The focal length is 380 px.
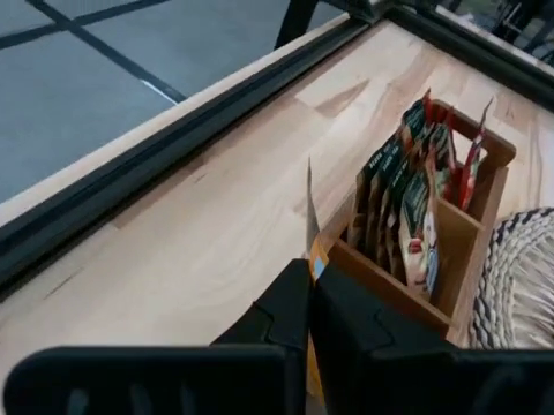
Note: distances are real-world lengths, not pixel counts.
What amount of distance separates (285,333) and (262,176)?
7.69 inches

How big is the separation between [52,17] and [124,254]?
1.771 m

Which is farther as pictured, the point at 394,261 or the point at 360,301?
the point at 394,261

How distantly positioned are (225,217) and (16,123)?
1236mm

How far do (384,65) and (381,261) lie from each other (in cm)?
33.1

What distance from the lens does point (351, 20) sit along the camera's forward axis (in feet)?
1.475

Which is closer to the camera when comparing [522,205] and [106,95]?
[522,205]

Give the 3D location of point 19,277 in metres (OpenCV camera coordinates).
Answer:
(-0.114, 0.031, 0.162)

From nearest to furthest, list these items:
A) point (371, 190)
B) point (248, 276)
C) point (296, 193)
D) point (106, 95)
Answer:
1. point (371, 190)
2. point (248, 276)
3. point (296, 193)
4. point (106, 95)

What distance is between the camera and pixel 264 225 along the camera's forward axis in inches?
8.95

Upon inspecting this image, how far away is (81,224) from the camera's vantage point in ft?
0.591

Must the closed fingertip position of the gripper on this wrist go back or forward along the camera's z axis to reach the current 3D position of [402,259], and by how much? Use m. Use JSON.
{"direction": "forward", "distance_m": 0.069}

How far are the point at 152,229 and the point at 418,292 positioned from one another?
14.2cm

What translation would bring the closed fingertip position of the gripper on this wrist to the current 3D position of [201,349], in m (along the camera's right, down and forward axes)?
(-0.017, -0.006, -0.072)

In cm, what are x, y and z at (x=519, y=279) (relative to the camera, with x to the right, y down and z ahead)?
(17.8, 5.3, 27.1)

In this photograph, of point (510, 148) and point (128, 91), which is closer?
point (510, 148)

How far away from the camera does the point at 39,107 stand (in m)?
1.213

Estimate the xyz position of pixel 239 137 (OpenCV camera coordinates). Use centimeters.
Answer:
(-2.7, -5.0, 27.1)

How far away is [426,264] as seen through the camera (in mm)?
195

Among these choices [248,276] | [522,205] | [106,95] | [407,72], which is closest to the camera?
[248,276]

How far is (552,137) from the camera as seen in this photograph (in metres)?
0.459

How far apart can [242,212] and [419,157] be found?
10.8 centimetres

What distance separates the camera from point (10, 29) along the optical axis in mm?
1406

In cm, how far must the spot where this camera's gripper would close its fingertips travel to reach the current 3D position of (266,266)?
10.1

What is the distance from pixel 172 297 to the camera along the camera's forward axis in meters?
0.182

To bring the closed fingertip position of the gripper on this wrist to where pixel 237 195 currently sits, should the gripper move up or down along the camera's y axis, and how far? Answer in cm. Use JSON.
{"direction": "up", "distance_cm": 2.8}

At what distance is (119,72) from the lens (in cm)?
144.0
